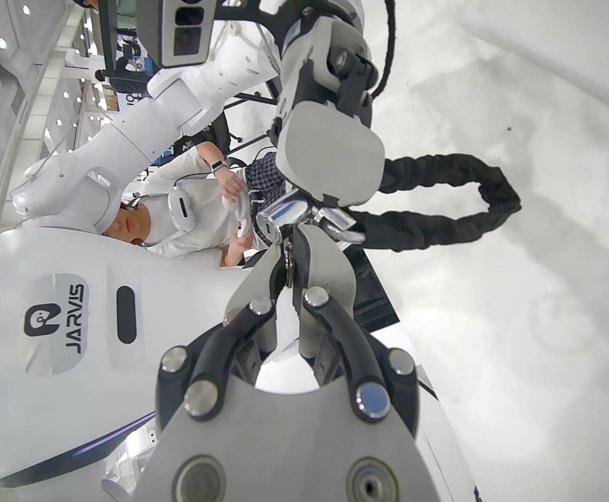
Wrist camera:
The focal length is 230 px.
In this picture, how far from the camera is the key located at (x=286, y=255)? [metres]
Its depth is about 0.116 m.

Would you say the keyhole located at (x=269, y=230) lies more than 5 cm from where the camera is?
Yes.

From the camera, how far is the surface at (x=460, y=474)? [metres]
Around 0.914 m.

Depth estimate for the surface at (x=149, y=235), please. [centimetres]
I'd say 79.1 cm.

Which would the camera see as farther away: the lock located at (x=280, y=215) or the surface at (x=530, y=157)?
The surface at (x=530, y=157) is further.

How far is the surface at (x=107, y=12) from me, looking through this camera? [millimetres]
617 mm.

